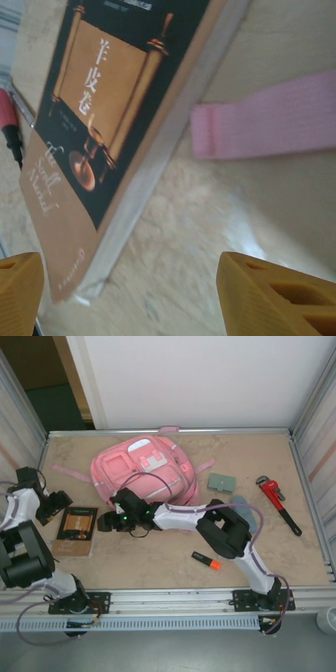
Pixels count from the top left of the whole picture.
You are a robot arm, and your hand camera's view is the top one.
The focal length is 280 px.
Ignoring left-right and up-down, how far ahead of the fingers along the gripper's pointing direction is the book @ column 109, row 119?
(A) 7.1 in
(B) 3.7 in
B
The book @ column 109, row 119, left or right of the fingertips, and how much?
0.5 in left
